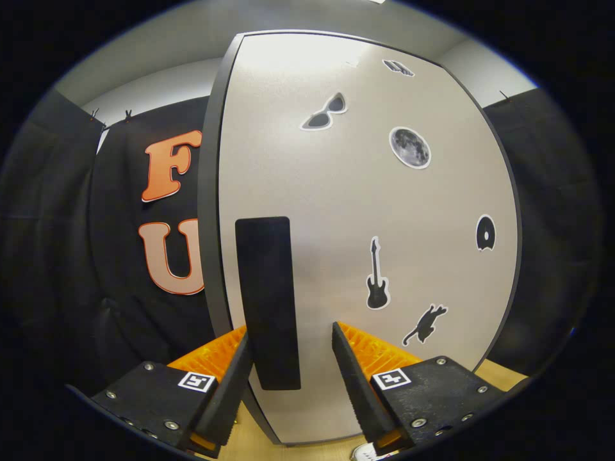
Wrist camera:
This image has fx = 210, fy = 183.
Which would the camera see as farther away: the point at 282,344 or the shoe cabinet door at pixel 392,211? the shoe cabinet door at pixel 392,211
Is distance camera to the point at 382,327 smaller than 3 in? no
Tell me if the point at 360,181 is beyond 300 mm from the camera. no
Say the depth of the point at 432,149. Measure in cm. 14.7 cm
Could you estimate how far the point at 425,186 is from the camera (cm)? 14.6 cm
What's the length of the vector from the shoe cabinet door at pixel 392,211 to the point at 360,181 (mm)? 33 mm
